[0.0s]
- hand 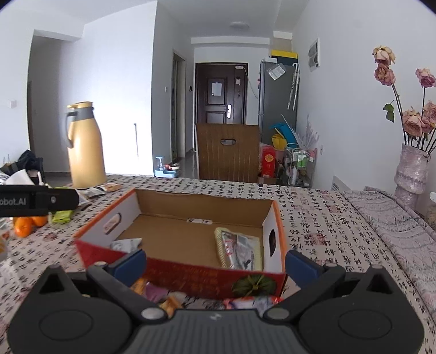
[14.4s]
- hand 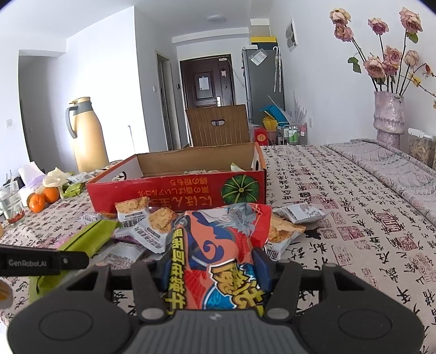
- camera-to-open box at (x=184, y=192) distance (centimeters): 33
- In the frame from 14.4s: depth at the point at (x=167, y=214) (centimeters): 28
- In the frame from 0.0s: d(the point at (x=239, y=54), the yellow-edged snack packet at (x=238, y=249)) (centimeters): 490
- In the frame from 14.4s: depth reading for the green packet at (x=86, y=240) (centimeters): 20
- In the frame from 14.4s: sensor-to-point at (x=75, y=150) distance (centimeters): 72
